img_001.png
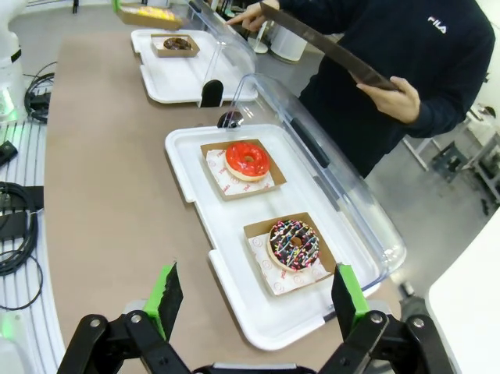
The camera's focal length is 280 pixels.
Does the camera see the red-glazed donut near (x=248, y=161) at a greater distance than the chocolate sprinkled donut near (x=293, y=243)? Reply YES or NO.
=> YES.
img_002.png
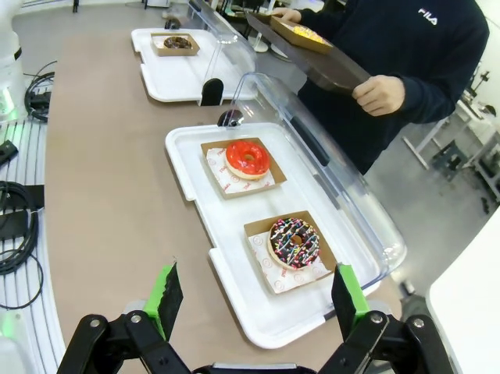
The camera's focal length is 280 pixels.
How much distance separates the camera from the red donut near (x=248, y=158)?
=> ~56.9 cm.
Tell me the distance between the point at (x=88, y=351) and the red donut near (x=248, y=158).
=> ~51.6 cm.
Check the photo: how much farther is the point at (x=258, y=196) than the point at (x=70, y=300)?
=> ~21.8 cm.
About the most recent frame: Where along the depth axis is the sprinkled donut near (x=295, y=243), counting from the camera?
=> ~47.1 cm.
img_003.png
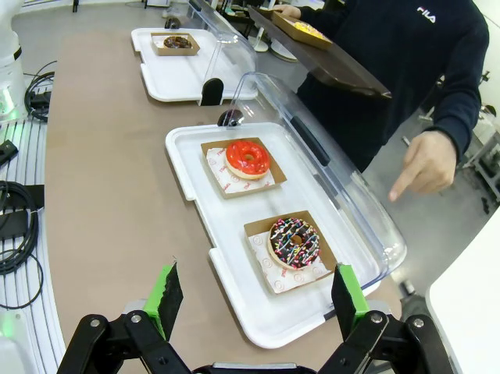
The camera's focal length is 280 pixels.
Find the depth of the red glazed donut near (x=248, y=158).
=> ~56.9 cm.
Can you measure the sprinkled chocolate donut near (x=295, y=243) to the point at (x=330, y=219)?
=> ~13.5 cm.
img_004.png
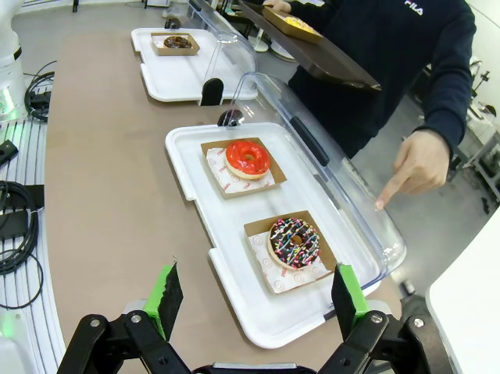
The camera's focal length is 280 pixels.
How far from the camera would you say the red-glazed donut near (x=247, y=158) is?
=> ~57.1 cm.
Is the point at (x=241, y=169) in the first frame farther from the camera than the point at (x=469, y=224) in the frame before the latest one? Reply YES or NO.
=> NO.
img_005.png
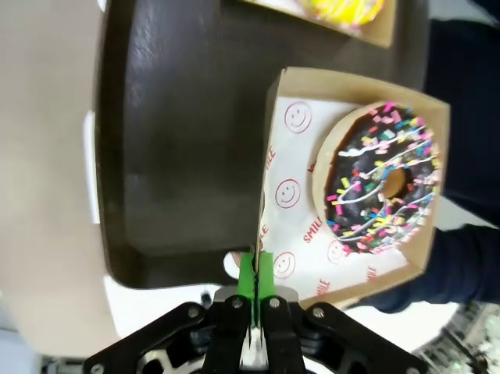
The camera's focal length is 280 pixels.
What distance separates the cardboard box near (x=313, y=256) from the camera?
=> ~18.9 cm.
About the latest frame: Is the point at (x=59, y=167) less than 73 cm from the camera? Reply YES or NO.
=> YES.
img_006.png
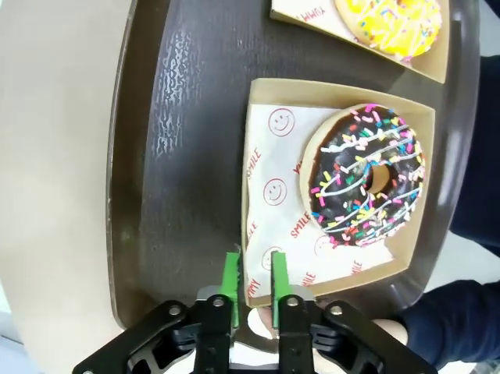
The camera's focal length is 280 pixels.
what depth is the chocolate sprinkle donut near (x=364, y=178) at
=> ~15.5 cm.
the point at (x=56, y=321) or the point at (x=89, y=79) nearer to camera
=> The point at (x=89, y=79).
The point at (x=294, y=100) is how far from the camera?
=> ~16.1 cm.
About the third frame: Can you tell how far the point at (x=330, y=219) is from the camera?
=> ~57.1 cm.
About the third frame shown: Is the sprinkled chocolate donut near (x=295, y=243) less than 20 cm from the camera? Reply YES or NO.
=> NO.
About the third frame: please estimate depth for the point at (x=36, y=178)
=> ~56.7 cm.
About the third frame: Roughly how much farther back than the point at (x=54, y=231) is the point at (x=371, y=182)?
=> ~189.7 cm.
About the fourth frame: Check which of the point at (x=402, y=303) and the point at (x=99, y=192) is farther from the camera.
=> The point at (x=402, y=303).
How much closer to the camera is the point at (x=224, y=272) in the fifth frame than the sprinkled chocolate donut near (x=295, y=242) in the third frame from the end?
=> 20.0 cm.
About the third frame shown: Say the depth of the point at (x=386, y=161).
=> ~256.6 cm.
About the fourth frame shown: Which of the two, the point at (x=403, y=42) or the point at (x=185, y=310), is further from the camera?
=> The point at (x=403, y=42).
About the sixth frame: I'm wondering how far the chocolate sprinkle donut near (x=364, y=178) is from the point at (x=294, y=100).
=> ~6.2 cm.
